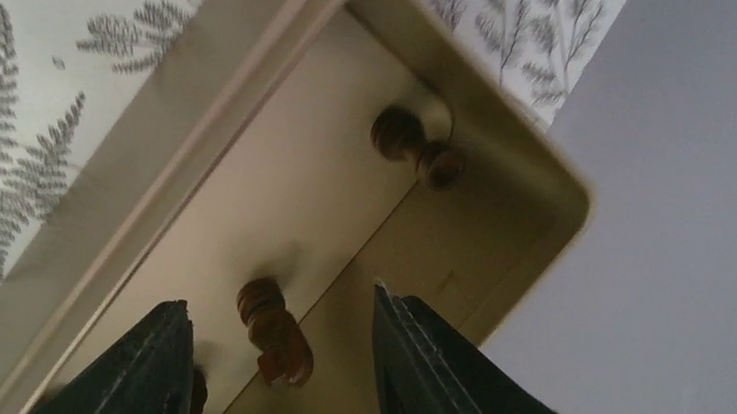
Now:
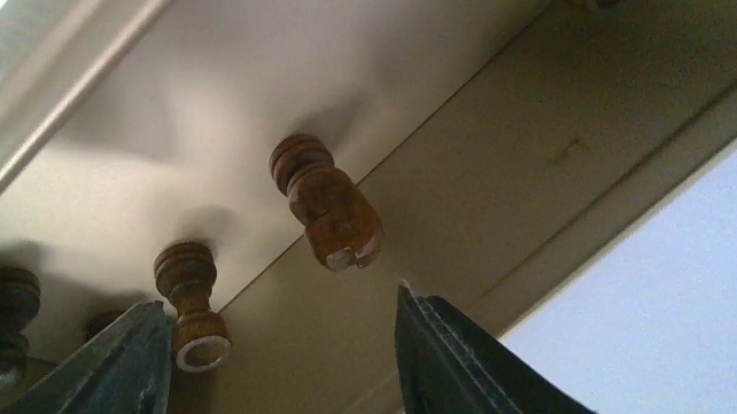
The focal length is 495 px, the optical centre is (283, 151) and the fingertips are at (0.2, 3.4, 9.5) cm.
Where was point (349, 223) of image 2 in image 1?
[286, 355]
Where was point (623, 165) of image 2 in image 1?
[478, 295]
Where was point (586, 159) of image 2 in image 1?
[457, 288]
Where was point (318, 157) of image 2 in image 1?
[269, 299]
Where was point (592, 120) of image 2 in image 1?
[459, 259]
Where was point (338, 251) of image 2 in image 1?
[278, 377]
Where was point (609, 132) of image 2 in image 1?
[470, 268]
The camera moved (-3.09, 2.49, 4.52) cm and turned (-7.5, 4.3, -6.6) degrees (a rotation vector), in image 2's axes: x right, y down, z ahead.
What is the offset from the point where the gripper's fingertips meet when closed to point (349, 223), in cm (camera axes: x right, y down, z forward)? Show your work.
In image 1: (286, 355)
Lens distortion: small
Without the rotation = (286, 355) rotated by (7.5, -4.3, 6.6) degrees = (231, 280)
Parallax in x = 231 - 349 = -118 px
Pixels from centre = 231 - 283 = -52 px
Depth = (focal length * move right - pixels from centre * move ahead) / parallax = (495 * (-3.09) - (-52) * 4.52) / (-118) = (-1529.55 - (-235.04)) / (-118) = -1294.51 / (-118) = 11.0 cm
Right of the camera = (x - centre x) * depth / focal length = (349 - 283) * 11.0 / 495 = 1.5 cm
Down from the camera = (y - centre y) * depth / focal length = (223 - 151) * 11.0 / 495 = 1.6 cm
From the fingertips = (right, down, depth) - fingertips = (1.5, 1.6, 11.0) - (0.2, 3.4, 9.5) = (1.3, -1.8, 1.5) cm
Between the fingers? no
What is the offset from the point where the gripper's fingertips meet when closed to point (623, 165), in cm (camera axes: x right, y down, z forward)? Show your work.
In image 1: (478, 295)
Lens distortion: small
Without the rotation = (478, 295) rotated by (7.5, -4.3, 6.6) degrees = (418, 242)
Parallax in x = 418 - 623 = -205 px
Pixels from centre = 418 - 283 = 135 px
Depth = (focal length * move right - pixels from centre * move ahead) / parallax = (495 * (-3.09) - 135 * 4.52) / (-205) = (-1529.55 - 610.2) / (-205) = -2139.75 / (-205) = 10.4 cm
Right of the camera = (x - centre x) * depth / focal length = (623 - 283) * 10.4 / 495 = 7.1 cm
Down from the camera = (y - centre y) * depth / focal length = (165 - 151) * 10.4 / 495 = 0.3 cm
From the fingertips = (right, down, depth) - fingertips = (7.1, 0.3, 10.4) - (0.2, 3.4, 9.5) = (6.9, -3.1, 0.9) cm
Between the fingers? no
